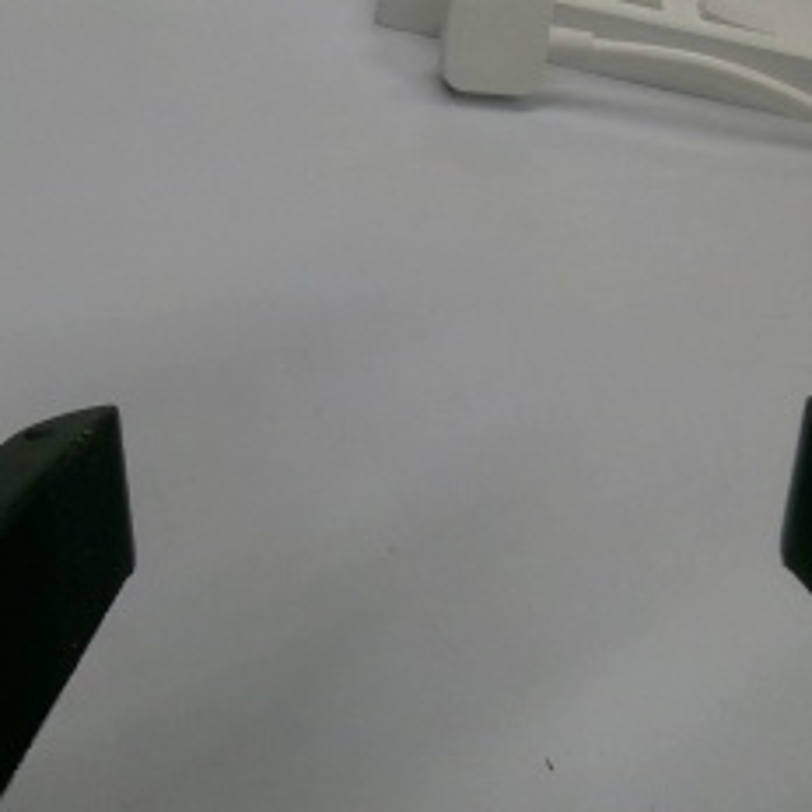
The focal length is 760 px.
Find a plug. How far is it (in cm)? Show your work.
Position in the image: (498, 19)
Edges: (446, 31), (547, 44)
Apparent span = sqrt((547 - 446)**2 + (44 - 31)**2) = 102 px
True span ~ 3.6 cm
Depth = focal length * true span / apparent span = 760 * 3.6 / 102 = 26.8 cm
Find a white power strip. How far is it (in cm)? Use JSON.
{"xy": [761, 40], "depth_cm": 28.5}
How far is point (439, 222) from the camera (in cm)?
23.3
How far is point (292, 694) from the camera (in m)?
0.143
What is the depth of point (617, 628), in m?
0.159
